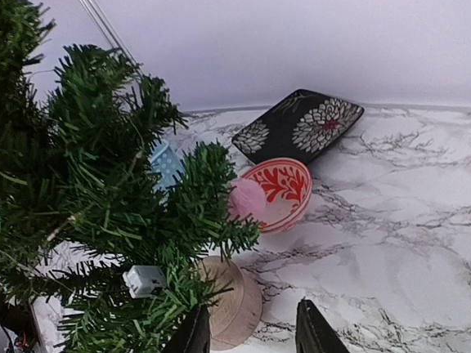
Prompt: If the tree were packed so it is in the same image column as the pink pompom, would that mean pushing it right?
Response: Yes.

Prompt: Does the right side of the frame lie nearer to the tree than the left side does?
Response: No.

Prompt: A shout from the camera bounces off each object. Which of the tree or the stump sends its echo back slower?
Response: The stump.

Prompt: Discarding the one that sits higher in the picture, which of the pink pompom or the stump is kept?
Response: The stump.

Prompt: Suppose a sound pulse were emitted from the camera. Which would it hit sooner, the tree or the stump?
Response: The tree.

